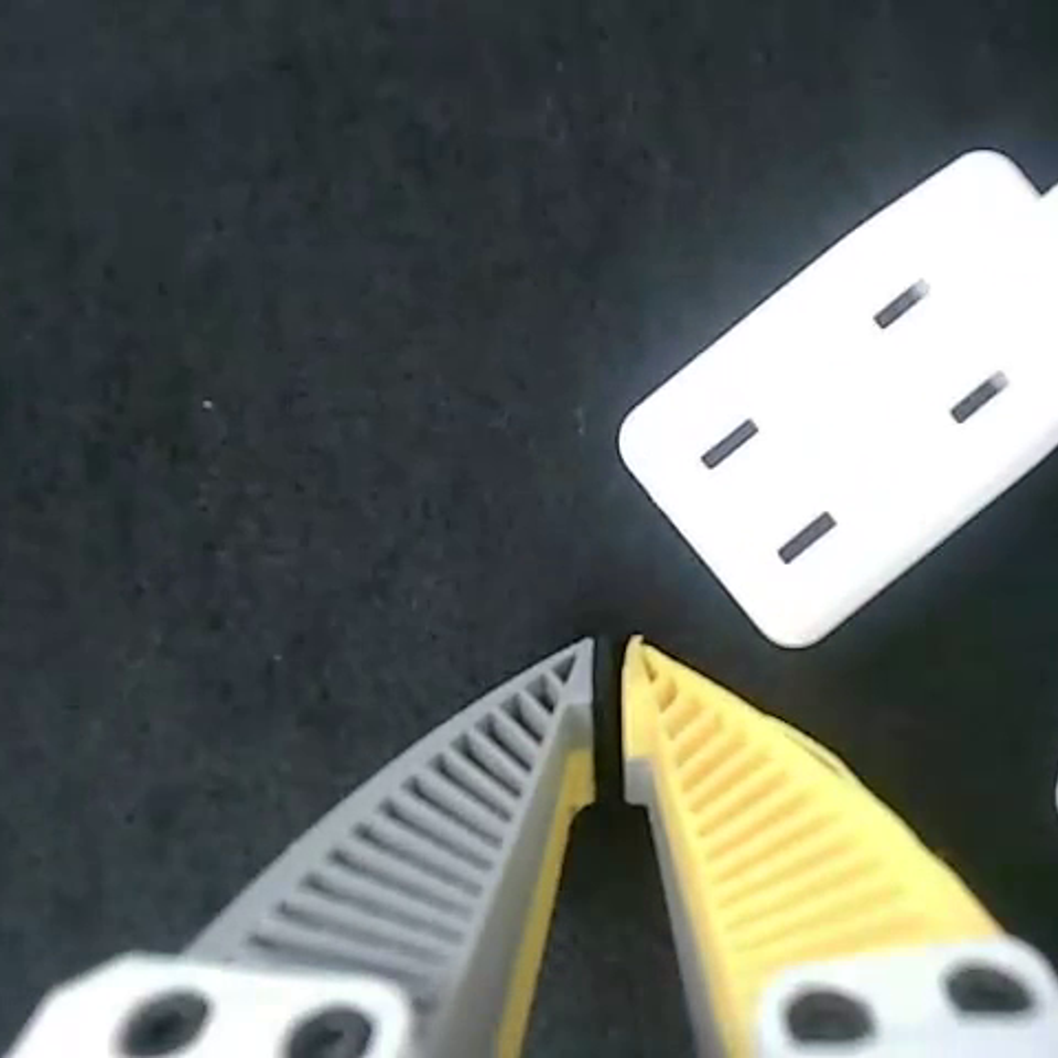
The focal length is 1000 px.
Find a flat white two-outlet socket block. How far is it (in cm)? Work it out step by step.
Location: (891, 422)
Endpoints: (812, 265), (998, 494)
Size in the image = √((998 − 812)² + (494 − 265)²) = 295 px
Actual size ≈ 2.9 cm
Distance = focal length × actual size ÷ size in the image = 1000 × 2.9 ÷ 295 = 9.8 cm
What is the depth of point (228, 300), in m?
0.120
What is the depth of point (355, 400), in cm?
12.0
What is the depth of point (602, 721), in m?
0.120
